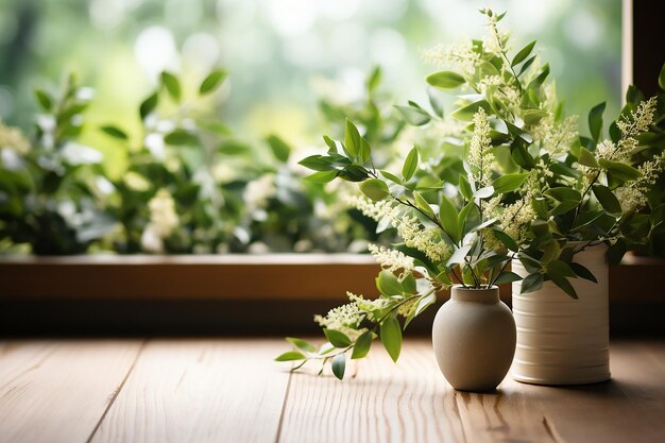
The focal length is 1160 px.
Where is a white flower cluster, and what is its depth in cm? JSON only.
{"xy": [404, 226], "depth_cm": 130.4}
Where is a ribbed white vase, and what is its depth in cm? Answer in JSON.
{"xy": [564, 327], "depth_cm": 135.2}
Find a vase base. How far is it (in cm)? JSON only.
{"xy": [561, 380], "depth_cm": 136.2}
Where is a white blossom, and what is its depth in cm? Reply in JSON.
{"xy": [481, 149], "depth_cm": 127.9}
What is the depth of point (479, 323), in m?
1.296
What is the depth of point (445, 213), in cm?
129.2
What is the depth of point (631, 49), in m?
1.699
